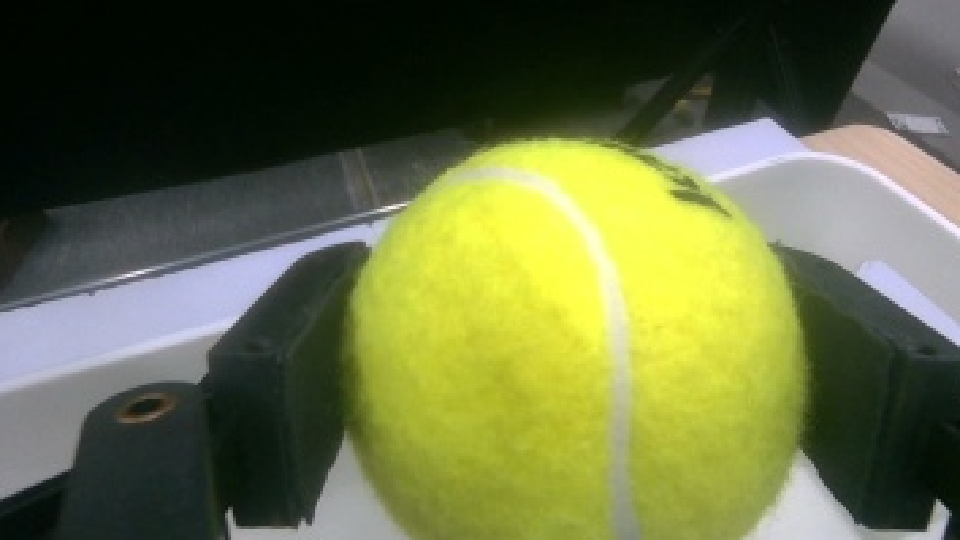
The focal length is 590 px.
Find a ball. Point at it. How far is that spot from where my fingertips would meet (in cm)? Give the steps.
Where the fingertips would meet: at (552, 283), depth ~ 11.2 cm
Ball: at (576, 359), depth ~ 6.6 cm
Ahead = object depth - fingertip depth = 6.6 - 11.2 = -4.6 cm
Right of the fingertips ~ -0.1 cm
Down from the fingertips ~ 0.5 cm
Distance = sqrt(ahead**2 + right**2 + down**2) = sqrt((-4.6)**2 + (-0.1)**2 + 0.5**2) = 4.6 cm
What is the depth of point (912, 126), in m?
1.550
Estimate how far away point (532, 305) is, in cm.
6.7
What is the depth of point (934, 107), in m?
1.611
